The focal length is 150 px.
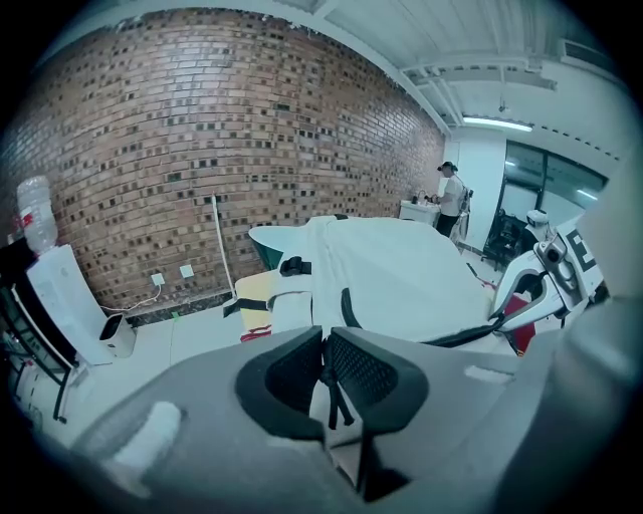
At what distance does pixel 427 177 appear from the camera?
2.35 meters

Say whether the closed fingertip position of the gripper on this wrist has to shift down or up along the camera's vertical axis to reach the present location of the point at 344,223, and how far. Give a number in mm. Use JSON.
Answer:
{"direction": "up", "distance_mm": 114}

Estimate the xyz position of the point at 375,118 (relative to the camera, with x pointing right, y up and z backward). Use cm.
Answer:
(55.0, 144.2, -125.7)

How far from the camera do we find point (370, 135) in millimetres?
1313

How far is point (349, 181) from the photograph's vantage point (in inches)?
55.57

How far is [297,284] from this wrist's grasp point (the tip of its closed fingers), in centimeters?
11.2

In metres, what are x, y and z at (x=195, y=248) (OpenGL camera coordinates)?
(-0.900, 0.037, -0.881)

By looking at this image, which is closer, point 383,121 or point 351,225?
point 351,225

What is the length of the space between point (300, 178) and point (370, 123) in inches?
39.59

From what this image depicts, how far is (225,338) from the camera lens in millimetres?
852

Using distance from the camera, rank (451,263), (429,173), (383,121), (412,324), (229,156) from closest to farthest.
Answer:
(412,324), (451,263), (229,156), (383,121), (429,173)

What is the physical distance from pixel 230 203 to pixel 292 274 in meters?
0.99

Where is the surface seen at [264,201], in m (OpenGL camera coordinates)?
(-0.437, 0.390, -1.052)

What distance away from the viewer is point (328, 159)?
3.908 feet

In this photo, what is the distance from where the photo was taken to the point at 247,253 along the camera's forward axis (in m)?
1.13

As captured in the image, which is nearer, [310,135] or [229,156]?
[229,156]

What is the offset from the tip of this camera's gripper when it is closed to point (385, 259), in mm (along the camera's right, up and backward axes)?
(90, 44, -122)

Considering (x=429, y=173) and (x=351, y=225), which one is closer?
(x=351, y=225)

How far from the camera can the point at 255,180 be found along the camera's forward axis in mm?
953

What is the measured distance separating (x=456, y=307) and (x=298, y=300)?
23.4 centimetres

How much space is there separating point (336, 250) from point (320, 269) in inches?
1.80

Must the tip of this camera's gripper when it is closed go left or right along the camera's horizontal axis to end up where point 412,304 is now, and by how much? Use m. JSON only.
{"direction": "right", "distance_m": 0.115}

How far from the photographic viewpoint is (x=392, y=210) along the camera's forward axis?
2047mm

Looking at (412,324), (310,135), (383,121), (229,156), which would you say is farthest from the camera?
(383,121)

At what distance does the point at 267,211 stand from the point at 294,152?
501 mm

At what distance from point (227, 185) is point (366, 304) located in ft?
3.60

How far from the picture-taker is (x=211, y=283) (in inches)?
40.82
